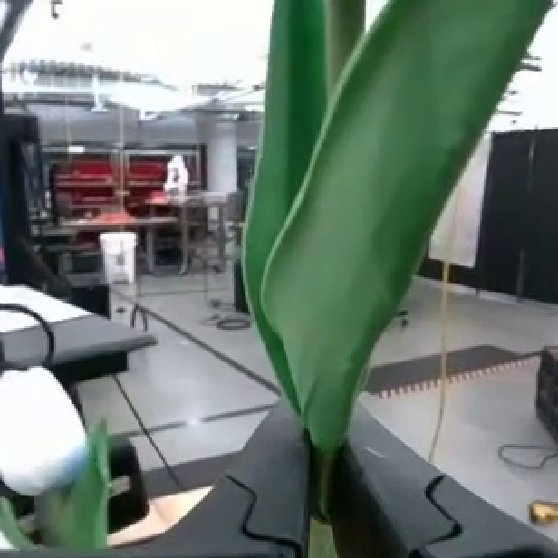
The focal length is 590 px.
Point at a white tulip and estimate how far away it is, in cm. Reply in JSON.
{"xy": [31, 417], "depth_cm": 20.6}
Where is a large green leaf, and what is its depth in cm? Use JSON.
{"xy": [439, 53], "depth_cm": 6.7}
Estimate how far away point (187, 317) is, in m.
5.561
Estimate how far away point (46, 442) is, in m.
0.205
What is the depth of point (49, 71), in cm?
535.3
